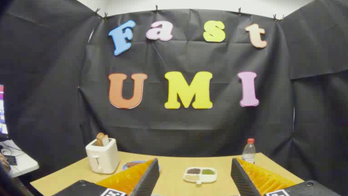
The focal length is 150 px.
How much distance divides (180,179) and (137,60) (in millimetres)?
956

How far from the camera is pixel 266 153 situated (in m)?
0.936

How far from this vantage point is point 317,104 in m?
0.623

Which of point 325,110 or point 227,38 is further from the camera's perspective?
point 227,38

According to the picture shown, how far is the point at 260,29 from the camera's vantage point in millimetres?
998

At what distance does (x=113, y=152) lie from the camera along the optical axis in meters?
0.656

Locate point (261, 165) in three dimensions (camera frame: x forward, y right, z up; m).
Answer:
(0.620, 0.457, -0.437)

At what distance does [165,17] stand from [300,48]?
1.165 m

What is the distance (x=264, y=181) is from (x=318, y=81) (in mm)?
1057

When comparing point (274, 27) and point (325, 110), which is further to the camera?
point (274, 27)

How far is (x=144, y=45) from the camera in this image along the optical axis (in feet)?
3.582

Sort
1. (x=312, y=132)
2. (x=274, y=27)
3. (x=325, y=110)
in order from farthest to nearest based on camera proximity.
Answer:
(x=274, y=27) → (x=312, y=132) → (x=325, y=110)

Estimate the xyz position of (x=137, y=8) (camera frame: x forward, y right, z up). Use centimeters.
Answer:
(113.3, -40.1, 97.0)

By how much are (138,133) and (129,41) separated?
82.9 cm

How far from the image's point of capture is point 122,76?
107.9 cm

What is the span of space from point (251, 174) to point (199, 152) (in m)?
1.008

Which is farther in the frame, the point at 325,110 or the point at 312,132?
the point at 312,132

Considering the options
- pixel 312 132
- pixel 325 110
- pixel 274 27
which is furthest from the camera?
pixel 274 27

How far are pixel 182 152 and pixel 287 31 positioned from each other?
1.481 m

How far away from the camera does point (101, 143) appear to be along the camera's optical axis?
623 millimetres

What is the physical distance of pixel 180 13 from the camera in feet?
3.577

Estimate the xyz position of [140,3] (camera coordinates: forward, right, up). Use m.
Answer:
(1.139, -0.395, 1.050)

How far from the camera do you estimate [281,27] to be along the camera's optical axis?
0.938 metres
